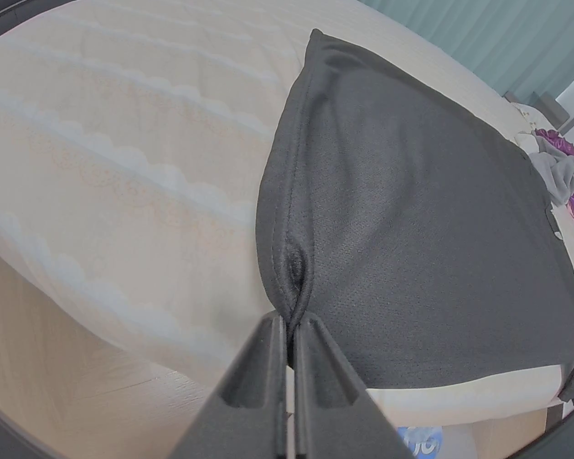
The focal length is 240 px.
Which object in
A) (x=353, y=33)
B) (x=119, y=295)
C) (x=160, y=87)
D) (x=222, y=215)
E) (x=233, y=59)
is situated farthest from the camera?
(x=353, y=33)

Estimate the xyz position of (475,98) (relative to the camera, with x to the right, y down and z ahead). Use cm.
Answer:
(59.2, -38.9, 53.7)

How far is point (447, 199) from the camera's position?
21.2 cm

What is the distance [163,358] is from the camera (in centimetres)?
11.5

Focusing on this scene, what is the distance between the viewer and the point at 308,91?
20.5 centimetres

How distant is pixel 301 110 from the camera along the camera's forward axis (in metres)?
0.186

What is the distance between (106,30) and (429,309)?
43.8 centimetres

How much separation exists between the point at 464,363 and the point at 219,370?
0.171m

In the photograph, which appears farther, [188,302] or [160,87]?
[160,87]

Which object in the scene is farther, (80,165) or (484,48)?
(484,48)

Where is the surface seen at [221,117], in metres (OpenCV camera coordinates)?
(-0.052, -0.087, 0.170)

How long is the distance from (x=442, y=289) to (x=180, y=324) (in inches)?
7.10

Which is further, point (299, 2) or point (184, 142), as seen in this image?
point (299, 2)

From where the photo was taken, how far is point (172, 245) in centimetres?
12.3

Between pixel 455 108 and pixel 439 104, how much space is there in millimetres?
56

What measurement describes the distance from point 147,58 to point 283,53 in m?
0.168

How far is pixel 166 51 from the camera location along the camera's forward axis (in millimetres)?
189

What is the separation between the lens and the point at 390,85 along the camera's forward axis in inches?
11.26

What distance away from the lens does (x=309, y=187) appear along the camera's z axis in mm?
155

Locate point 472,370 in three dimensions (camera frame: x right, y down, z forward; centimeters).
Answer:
(14.0, 11.4, 14.0)

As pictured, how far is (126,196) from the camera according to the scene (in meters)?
0.123

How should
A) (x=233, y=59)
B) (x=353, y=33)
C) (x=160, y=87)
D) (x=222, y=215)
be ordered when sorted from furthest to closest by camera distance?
(x=353, y=33), (x=233, y=59), (x=160, y=87), (x=222, y=215)

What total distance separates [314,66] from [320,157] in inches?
6.07
